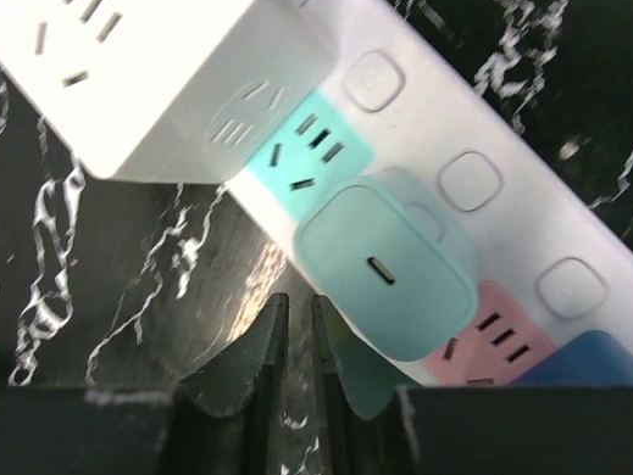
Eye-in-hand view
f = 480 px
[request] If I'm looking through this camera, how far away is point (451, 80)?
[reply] 6 inches
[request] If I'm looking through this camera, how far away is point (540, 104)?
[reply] 6 inches
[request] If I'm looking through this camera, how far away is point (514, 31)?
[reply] 6 inches
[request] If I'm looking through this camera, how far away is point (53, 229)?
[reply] 9 inches
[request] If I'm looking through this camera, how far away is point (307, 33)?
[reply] 5 inches
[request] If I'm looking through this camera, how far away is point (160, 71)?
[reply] 4 inches
